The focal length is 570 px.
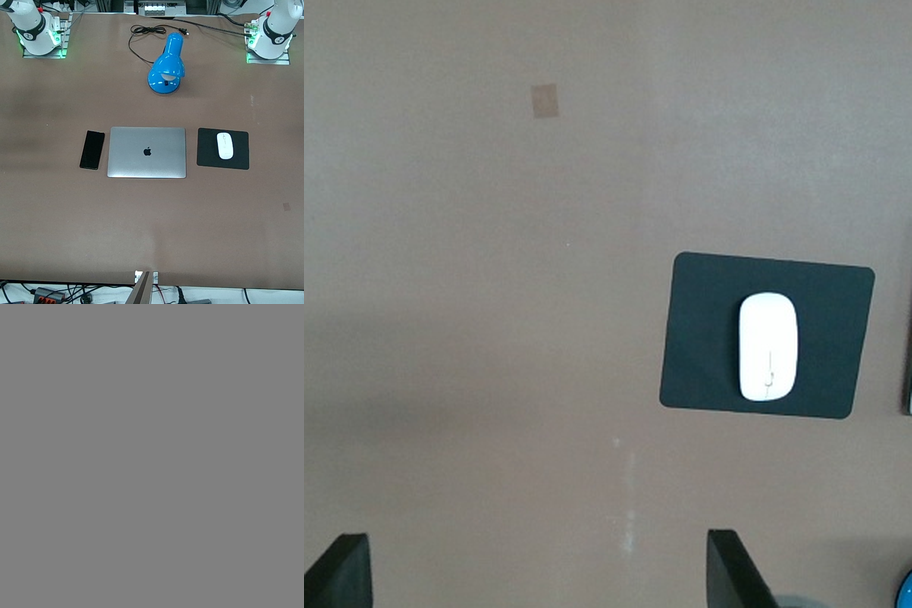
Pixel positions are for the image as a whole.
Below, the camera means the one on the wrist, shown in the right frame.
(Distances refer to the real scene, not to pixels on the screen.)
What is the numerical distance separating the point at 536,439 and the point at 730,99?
0.391 m

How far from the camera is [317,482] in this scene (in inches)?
22.97

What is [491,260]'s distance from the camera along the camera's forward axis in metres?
0.562

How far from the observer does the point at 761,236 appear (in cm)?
57.9

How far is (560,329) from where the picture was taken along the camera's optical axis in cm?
57.8

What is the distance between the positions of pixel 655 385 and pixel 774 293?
15.3 centimetres

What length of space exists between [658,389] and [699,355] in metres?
0.055

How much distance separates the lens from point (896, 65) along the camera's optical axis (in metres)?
0.563

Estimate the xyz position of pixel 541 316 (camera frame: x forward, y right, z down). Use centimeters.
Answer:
(57.4, -6.8, 1.3)

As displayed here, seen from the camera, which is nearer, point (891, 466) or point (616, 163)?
point (616, 163)

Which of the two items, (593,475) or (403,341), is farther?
(593,475)

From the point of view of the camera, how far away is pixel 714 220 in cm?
57.3

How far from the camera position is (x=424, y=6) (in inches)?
20.58

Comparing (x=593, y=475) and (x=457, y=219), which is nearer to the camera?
(x=457, y=219)

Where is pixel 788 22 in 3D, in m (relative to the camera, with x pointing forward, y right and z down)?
(0.550, 0.168, -0.263)

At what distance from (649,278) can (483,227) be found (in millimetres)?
172

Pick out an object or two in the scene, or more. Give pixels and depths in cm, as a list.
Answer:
- white mouse [766, 347]: 57.6 cm

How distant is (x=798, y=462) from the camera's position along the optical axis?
619mm
